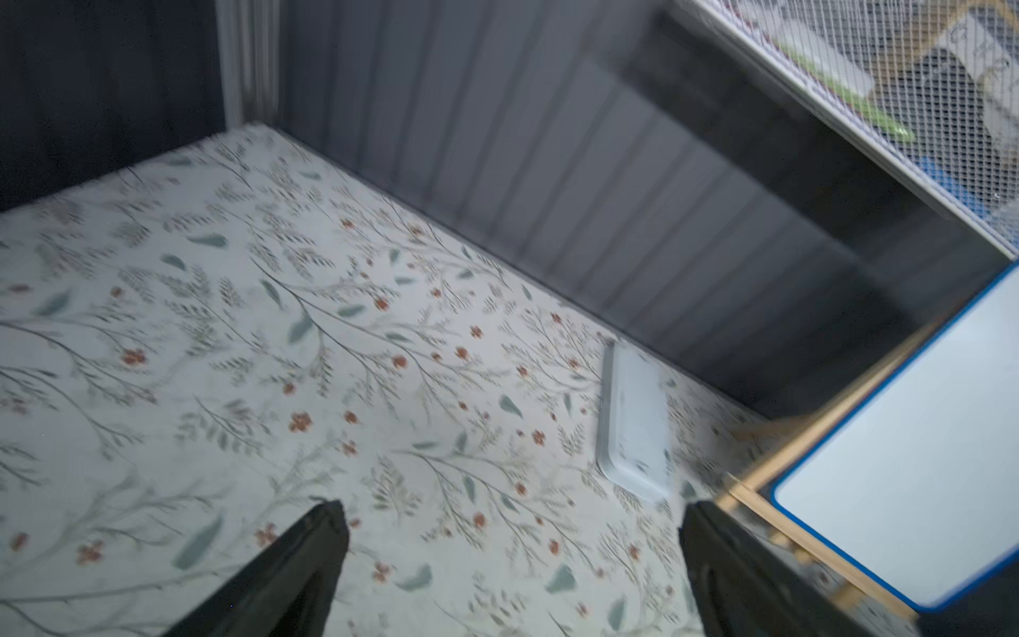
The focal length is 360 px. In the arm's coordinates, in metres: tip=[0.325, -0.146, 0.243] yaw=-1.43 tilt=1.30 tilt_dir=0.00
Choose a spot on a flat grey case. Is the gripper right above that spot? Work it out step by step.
Flat grey case: at (635, 425)
Spot straight below the gripper: (358, 633)
Gap right in the image ≈ 0.270 m
Gap up in the image ≈ 0.193 m
Image right, in the arm's axes = (cos(yaw), sin(yaw)) = (cos(-1.43), sin(-1.43)) = (0.140, -0.990)
Image up, in the arm's axes = (-sin(yaw), cos(yaw)) = (0.990, 0.140)
Move = gap right · image right + gap up · image up = 0.270 · (0.140, -0.990) + 0.193 · (0.990, 0.140) = (0.229, -0.240) m
Goal = tip + move = (0.325, -0.146) + (0.229, -0.240) = (0.554, -0.386) m
Length of the move = √(0.229² + (-0.240)²) = 0.332 m
Lined up (within 0.02 m)? 0.332 ≥ 0.02, so no
